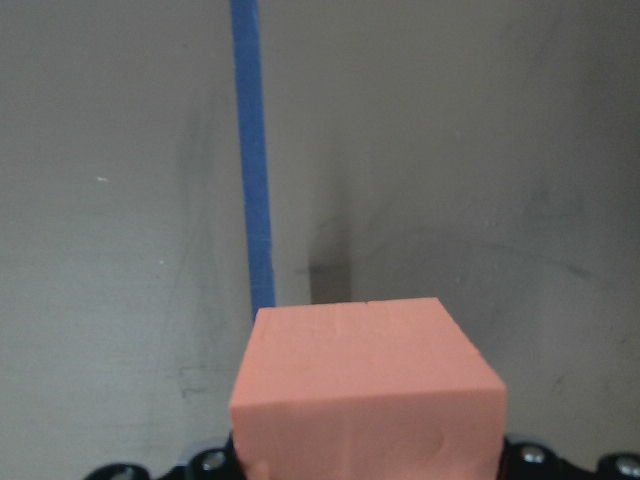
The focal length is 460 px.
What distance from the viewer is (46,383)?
193 mm

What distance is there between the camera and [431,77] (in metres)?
0.173

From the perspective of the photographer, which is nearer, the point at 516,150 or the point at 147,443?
the point at 516,150

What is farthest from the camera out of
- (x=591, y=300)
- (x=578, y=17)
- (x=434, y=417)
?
(x=591, y=300)

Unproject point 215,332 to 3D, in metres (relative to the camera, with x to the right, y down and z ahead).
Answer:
(-0.043, 0.037, 0.190)

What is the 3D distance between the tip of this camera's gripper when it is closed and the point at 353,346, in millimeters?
45

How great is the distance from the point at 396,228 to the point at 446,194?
23 mm

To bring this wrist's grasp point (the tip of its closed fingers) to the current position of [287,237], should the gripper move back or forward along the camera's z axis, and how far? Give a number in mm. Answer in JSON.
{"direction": "forward", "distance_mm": 23}

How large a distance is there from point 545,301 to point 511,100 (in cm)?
8.2

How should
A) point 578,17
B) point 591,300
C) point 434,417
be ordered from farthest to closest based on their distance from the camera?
point 591,300
point 578,17
point 434,417

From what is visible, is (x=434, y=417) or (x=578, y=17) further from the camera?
(x=578, y=17)

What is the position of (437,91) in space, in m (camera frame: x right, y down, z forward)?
(0.043, -0.056, 0.174)

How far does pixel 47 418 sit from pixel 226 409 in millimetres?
76

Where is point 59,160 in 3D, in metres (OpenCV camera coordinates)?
(-0.100, -0.031, 0.176)

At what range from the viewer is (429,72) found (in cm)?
17.2

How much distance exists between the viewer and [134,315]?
0.188 metres

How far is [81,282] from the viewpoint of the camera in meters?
0.185

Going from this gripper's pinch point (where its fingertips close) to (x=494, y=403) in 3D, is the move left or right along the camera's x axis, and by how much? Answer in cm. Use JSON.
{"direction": "right", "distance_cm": 2.8}

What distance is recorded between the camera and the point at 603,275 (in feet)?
0.617

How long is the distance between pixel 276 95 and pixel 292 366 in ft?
0.339

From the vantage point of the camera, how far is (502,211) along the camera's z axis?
0.183m

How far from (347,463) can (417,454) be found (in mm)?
16

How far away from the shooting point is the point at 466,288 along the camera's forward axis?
0.188 m

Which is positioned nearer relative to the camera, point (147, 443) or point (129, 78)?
point (129, 78)

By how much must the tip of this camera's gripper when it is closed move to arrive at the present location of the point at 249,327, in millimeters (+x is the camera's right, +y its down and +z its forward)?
(-42, -23, 29)

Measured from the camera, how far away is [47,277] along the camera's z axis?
185 mm

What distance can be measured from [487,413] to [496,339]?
0.092m
